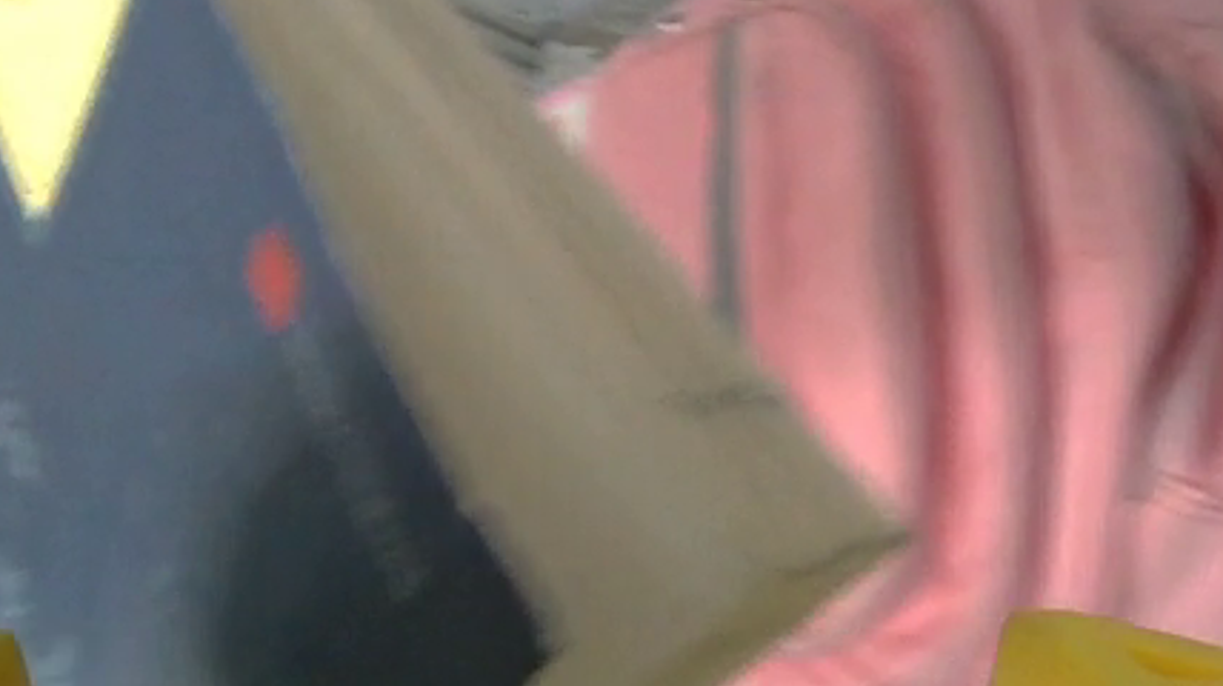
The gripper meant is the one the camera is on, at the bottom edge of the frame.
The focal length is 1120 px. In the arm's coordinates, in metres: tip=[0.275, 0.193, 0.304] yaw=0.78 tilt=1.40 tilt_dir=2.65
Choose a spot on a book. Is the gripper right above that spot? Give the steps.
Book: pixel (98, 150)
Spot straight below the gripper: right of the picture
Error right in the picture ≈ -0.007 m
Error up in the picture ≈ 0.049 m
Picture right, in the arm's axes = (cos(yaw), sin(yaw)) = (cos(0.78), sin(0.78)) = (0.711, 0.703)
Picture up, in the arm's axes = (-sin(yaw), cos(yaw)) = (-0.703, 0.711)
Move = error right * picture right + error up * picture up = -0.007 * (0.711, 0.703) + 0.049 * (-0.703, 0.711) = (-0.039, 0.030) m
New position = tip + move = (0.275, 0.193) + (-0.039, 0.030) = (0.236, 0.223) m
Length of the move = sqrt((-0.039)^2 + 0.030^2) = 0.049 m
Lined up (within 0.02 m)? 0.049 >= 0.02, so no
